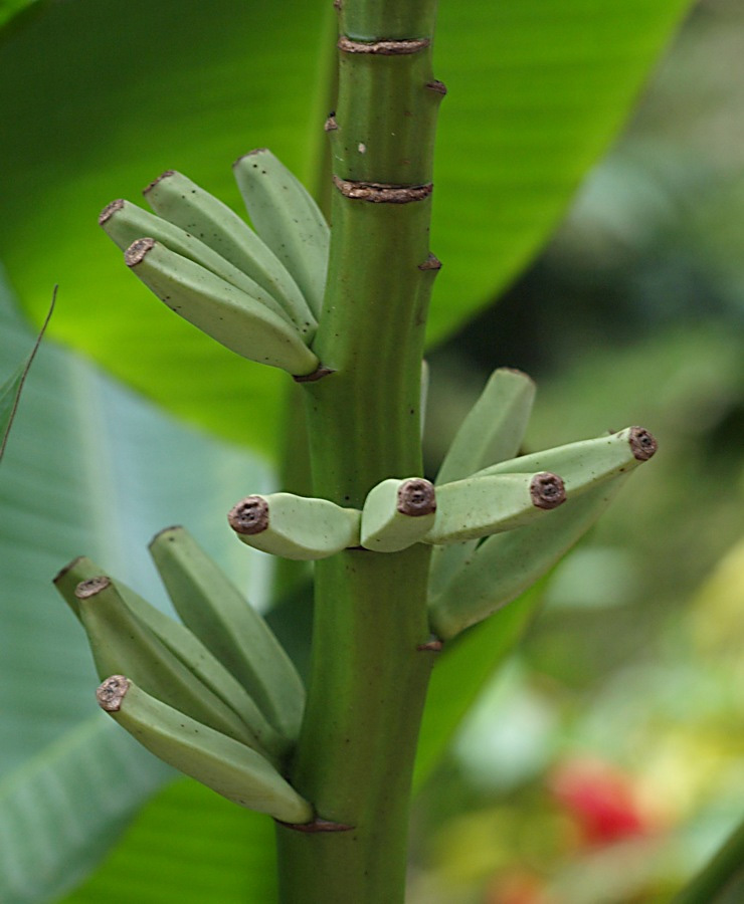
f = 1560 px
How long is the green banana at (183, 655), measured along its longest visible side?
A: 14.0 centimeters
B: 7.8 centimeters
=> B: 7.8 centimeters
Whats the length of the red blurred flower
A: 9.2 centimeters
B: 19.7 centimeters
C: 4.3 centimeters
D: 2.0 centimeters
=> A: 9.2 centimeters
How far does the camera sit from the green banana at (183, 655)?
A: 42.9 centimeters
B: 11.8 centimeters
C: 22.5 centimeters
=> A: 42.9 centimeters
